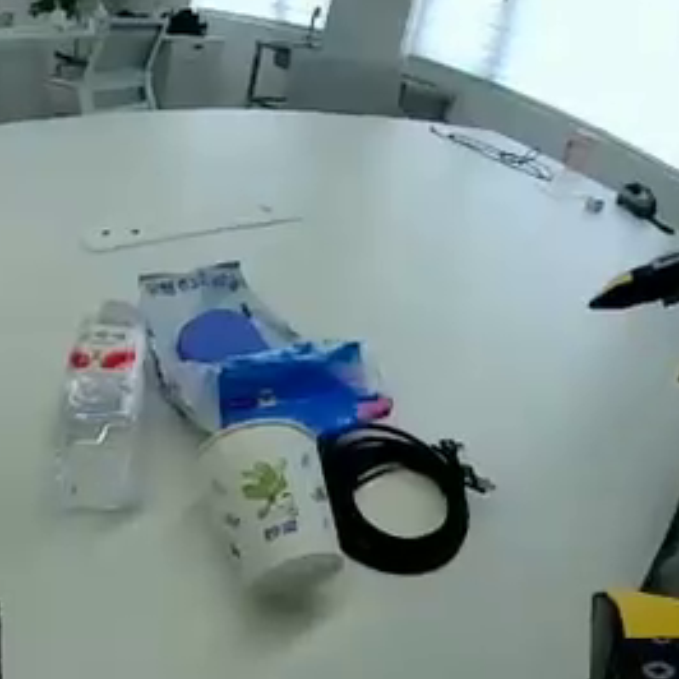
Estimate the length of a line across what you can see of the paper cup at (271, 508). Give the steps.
Actual size ≈ 6.1 cm
Edges: (212, 522), (324, 497)
Size in pixels = √((324 - 212)² + (522 - 497)²) = 115 px
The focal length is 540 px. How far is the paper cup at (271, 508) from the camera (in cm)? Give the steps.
Distance = focal length · actual size / size in pixels = 540 · 6.1 / 115 = 28.6 cm
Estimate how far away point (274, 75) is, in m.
3.064
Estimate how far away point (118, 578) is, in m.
0.266
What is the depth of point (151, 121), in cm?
100.0
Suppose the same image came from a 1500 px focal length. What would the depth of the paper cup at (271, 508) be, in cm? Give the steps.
Distance = focal length · actual size / size in pixels = 1500 · 6.1 / 115 = 79.6 cm
